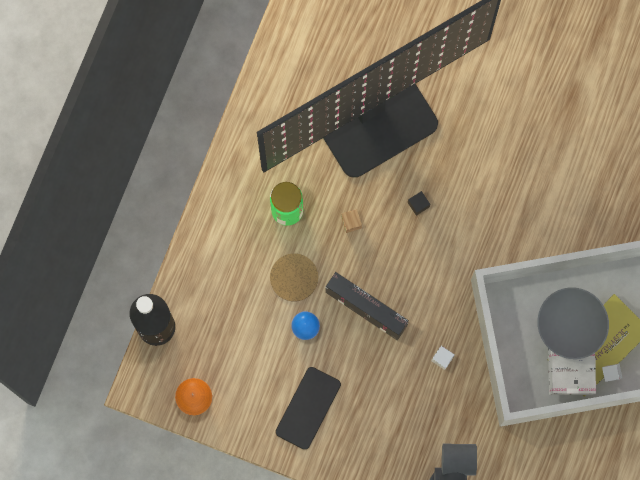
Question: How far is the ball at [305, 325] to the monitor at [378, 100]? I need it in metres.
Answer: 0.47 m.

Question: Could you estimate how far the box at [366, 306] is from the camera? I need it in metres.
Answer: 4.26 m.

Question: Report the depth value at the monitor at [378, 100]. I need it in metres.
Answer: 4.23 m.

Question: How far is the cube at [612, 372] to the box at [366, 306]? I need it in metres.
Answer: 0.50 m.

Question: Is the surface at [327, 391] less than 8 m out from the lens? Yes or no?
Answer: Yes.

Question: How much distance separates the camera from the cube at [612, 372]? I need it in metres.
Answer: 4.25 m.

Question: Guess how far the surface at [425, 206] is from the lens. I need it in metres.
Answer: 4.34 m.

